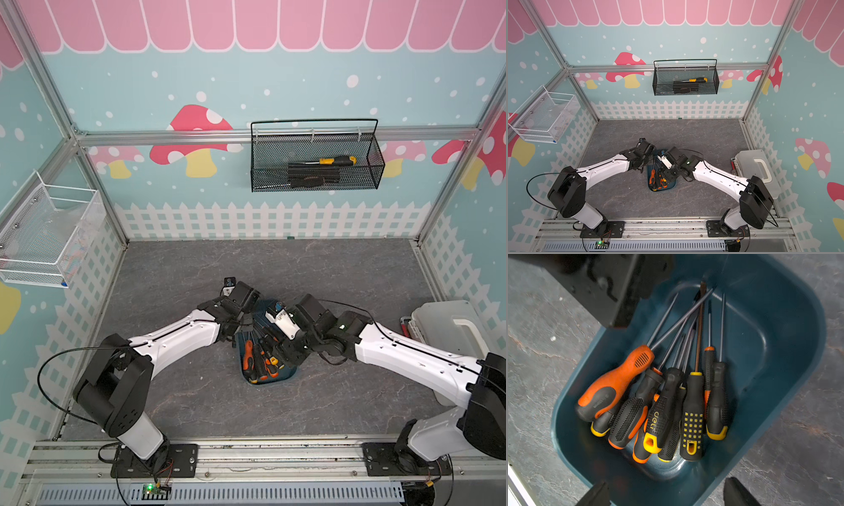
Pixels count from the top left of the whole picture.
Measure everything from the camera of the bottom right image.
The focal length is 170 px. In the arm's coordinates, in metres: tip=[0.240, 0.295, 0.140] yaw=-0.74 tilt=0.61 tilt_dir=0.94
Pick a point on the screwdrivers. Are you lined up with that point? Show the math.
Screwdrivers: at (692, 412)
Going straight down, the gripper lands at: (672, 456)
Gap right in the picture: about 0.023 m
Gap up in the picture: about 0.048 m
Picture right, in the arm's axes = (cos(yaw), sin(yaw)) = (cos(-0.74), sin(-0.74)) = (0.738, -0.674)
Picture up, in the arm's axes = (-sin(yaw), cos(yaw)) = (0.674, 0.738)
Move = gap right * picture right + gap up * picture up = 0.023 * (0.738, -0.674) + 0.048 * (0.674, 0.738) = (0.049, 0.020) m
Target = tip + move = (0.240, 0.295) + (0.049, 0.020) = (0.289, 0.315) m
Distance to move = sqrt(0.049^2 + 0.020^2) = 0.053 m
Lined up (within 0.02 m)? 0.053 >= 0.02, so no
